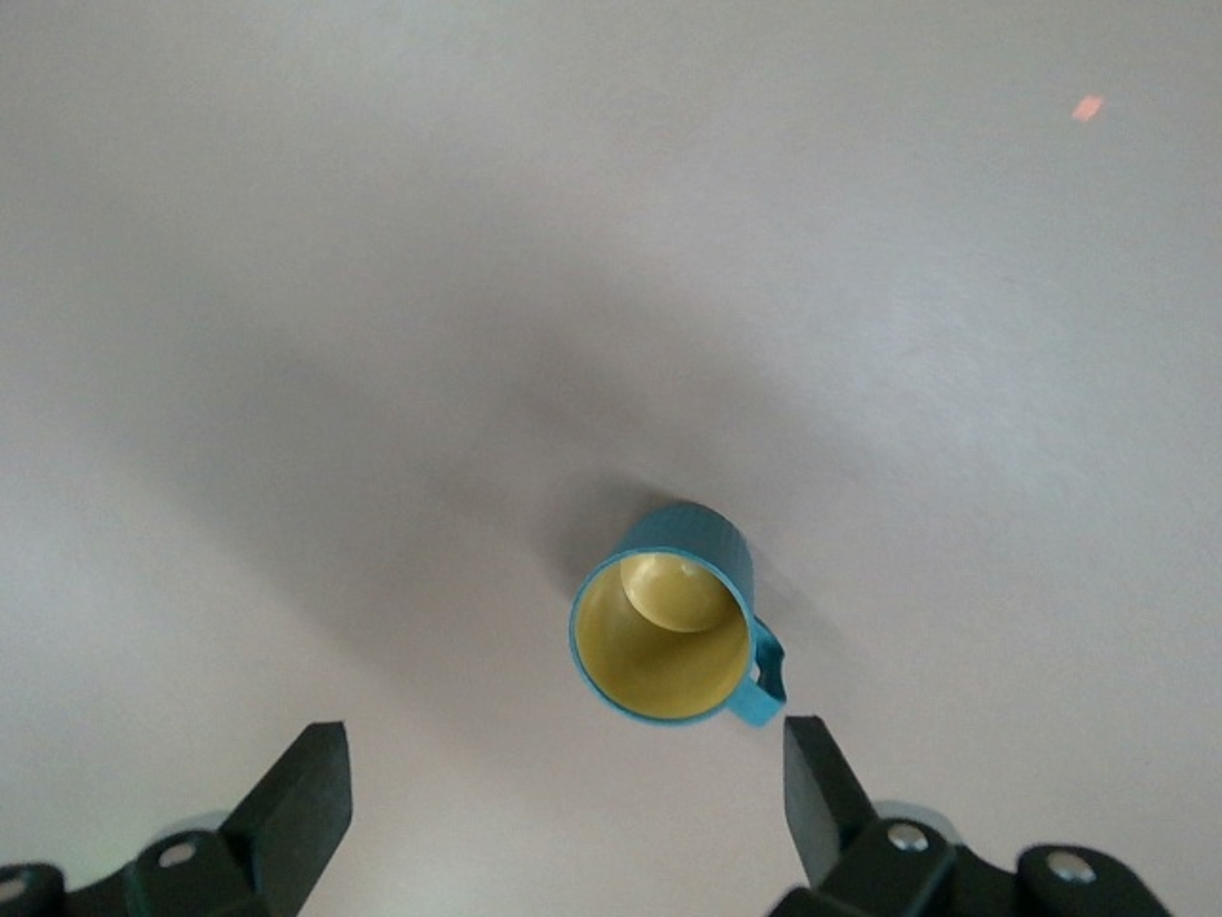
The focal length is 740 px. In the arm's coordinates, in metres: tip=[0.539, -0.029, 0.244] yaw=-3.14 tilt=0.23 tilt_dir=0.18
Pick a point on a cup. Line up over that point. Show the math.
Cup: at (671, 619)
Spot straight below the gripper: (675, 533)
Gap right in the image ~ -0.012 m
Gap up in the image ~ -0.066 m
Image right, in the arm's axes = (cos(yaw), sin(yaw)) = (cos(-3.14), sin(-3.14)) = (-1.000, -0.002)
Image up, in the arm's axes = (-sin(yaw), cos(yaw)) = (0.002, -1.000)
Move = gap right * image right + gap up * image up = -0.012 * (-1.000, -0.002) + (-0.066) * (0.002, -1.000) = (0.012, 0.066) m
New position = tip + move = (0.539, -0.029) + (0.012, 0.066) = (0.551, 0.037) m
Distance to move = sqrt(0.012**2 + 0.066**2) = 0.067 m
Lined up already (within 0.02 m)? 0.067 >= 0.02, so no
